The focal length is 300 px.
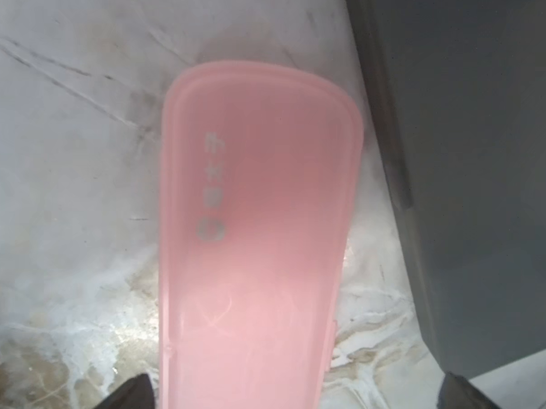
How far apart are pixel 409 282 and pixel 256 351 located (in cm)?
8.3

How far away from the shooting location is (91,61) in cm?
12.0

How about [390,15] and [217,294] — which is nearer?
[390,15]

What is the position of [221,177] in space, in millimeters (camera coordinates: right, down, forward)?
(-19, -9, 119)

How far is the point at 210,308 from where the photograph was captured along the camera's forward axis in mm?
133

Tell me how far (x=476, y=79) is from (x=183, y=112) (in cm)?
10.5

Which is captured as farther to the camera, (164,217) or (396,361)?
(396,361)

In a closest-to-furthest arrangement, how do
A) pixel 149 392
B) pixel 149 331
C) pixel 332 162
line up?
pixel 149 392 → pixel 332 162 → pixel 149 331

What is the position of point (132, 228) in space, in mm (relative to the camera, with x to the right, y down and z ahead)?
(-60, 10, 136)

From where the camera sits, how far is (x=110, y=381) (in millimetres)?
154

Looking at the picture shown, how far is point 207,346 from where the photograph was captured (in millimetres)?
137

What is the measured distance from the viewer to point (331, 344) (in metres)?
0.151

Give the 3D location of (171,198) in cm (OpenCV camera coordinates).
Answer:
(-4.0, -0.2, 12.4)

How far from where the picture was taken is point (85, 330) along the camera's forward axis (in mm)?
147

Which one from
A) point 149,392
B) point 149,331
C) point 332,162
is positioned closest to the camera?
point 149,392

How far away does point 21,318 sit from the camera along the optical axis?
143 mm

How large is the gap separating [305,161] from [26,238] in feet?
0.392

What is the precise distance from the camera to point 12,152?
12.7 centimetres

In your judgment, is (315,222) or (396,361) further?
(396,361)

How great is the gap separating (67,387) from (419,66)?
20.4cm

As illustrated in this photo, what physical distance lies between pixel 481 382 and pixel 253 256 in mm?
163

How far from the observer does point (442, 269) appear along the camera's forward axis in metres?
0.121

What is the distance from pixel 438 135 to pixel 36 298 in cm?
17.9
